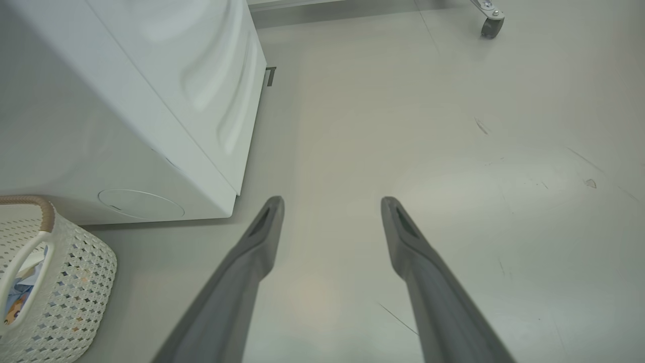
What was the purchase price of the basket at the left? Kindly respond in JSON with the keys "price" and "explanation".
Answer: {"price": null, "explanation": "The purchase price of the basket cannot be determined from the photograph."}
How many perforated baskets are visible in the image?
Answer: One basket
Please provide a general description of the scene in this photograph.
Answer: The view looks down on a smooth, pale grey floor with a few scuff marks, with two grey gripper fingers extending into the frame from the bottom. A large white appliance-like cabinet stands at the left, with a perforated, light-coloured basket in front of it. Part of a structure with a caster wheel is visible at the top.
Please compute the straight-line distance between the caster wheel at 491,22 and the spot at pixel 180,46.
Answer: Approximately 762 mm
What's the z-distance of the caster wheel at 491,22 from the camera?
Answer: Approximately 630 mm
